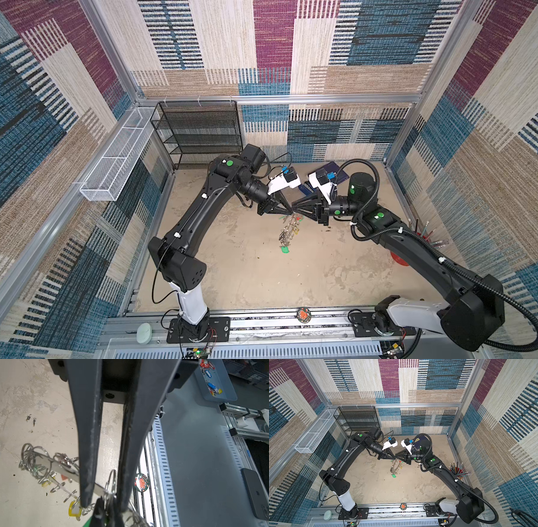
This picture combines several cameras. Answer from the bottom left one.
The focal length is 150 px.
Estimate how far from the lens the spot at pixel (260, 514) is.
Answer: 0.668 m.
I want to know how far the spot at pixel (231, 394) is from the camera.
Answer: 0.816 m.
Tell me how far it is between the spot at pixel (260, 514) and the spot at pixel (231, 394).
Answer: 0.487 m.
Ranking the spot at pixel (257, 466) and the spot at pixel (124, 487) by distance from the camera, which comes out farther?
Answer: The spot at pixel (257, 466).
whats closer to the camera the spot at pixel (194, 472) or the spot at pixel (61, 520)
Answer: The spot at pixel (61, 520).
